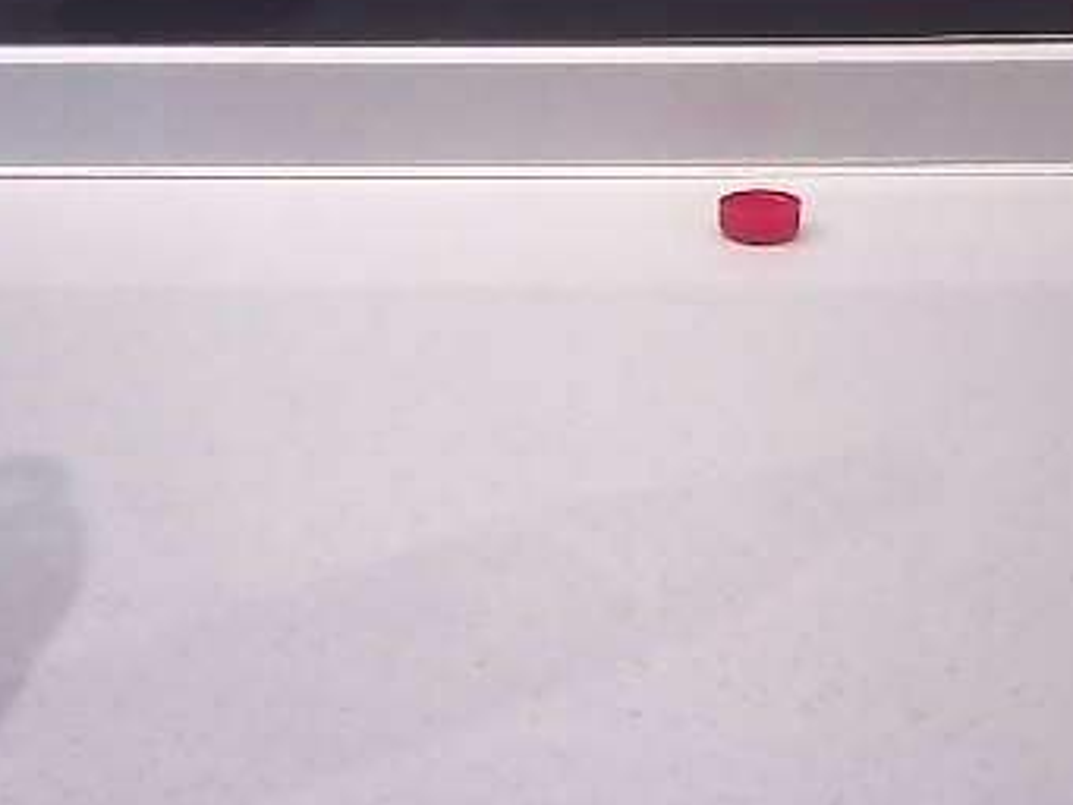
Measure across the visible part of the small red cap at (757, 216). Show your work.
Physical size ≈ 3.2 cm
Opposite edges: (722, 216), (800, 216)
Apparent size = 800 - 722 = 78 px
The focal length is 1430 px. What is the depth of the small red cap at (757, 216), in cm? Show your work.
Depth = focal length · physical size / apparent size = 1430 · 3.2 / 78 = 58.7 cm
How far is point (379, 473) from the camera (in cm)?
39.8
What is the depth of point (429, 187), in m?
0.641
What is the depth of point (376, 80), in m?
0.642
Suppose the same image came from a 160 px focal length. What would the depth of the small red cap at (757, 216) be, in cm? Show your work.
Depth = focal length · physical size / apparent size = 160 · 3.2 / 78 = 6.6 cm
